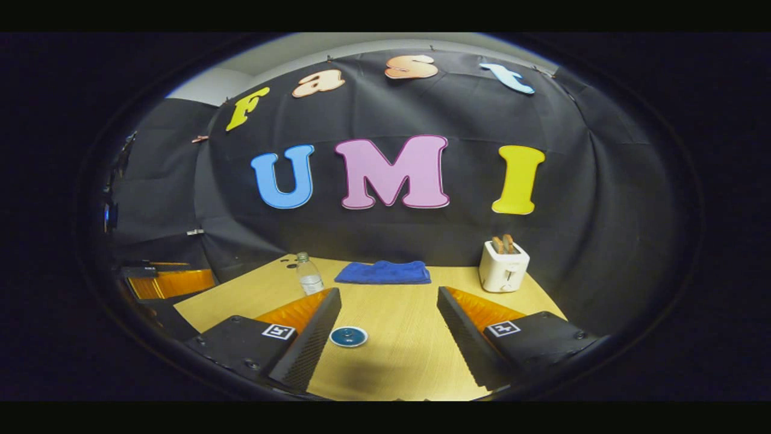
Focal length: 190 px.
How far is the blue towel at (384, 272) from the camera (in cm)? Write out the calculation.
True size ≈ 32.9 cm
Opposite edges: (340, 272), (428, 272)
Apparent size = 428 - 340 = 88 px
Distance from the camera = focal length * true size / apparent size = 190 * 32.9 / 88 = 71.0 cm
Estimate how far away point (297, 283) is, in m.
0.641
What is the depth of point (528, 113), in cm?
43.3
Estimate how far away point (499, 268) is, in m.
0.475
